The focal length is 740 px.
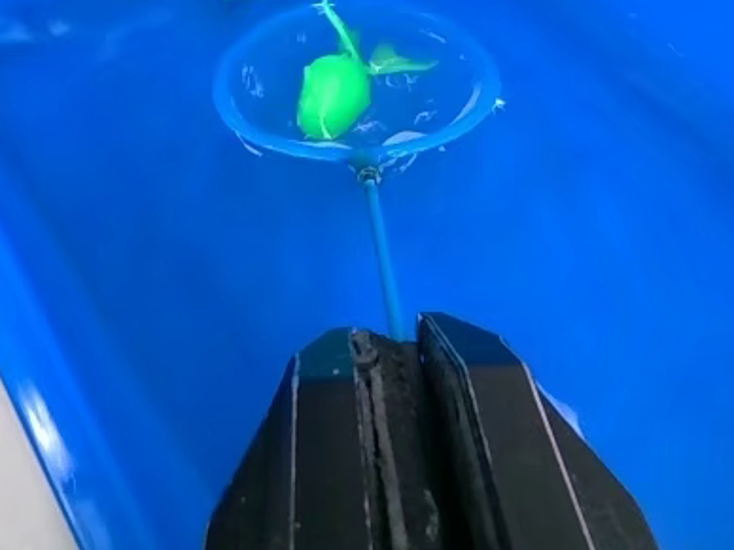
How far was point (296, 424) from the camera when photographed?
0.067m

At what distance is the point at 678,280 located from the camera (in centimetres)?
17.6

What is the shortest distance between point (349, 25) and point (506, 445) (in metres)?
0.150

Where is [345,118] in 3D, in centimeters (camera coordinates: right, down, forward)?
(-0.5, -3.6, 17.2)

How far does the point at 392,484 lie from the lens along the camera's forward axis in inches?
2.51

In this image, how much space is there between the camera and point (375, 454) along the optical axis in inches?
2.57

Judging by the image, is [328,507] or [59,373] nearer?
[328,507]

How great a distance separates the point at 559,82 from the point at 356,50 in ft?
0.193

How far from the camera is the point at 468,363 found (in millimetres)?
74

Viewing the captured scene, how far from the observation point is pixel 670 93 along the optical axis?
0.196 m

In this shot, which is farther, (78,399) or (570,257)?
(570,257)

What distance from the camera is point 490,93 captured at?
0.173 metres

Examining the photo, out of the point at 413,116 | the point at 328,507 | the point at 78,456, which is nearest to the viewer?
the point at 328,507

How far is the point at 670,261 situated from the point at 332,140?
0.086 metres

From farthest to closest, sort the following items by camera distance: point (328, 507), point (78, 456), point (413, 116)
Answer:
1. point (413, 116)
2. point (78, 456)
3. point (328, 507)

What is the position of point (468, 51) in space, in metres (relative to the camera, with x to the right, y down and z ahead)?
(0.025, -0.055, 0.182)

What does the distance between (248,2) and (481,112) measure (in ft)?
0.293

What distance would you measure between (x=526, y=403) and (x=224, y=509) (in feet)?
0.097

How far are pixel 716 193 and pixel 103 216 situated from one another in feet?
0.506

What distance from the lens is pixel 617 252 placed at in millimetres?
180

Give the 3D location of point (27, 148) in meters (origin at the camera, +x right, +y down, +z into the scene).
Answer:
(-0.092, -0.034, 0.197)

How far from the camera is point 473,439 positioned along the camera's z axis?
6.4 centimetres

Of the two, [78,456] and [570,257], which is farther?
[570,257]
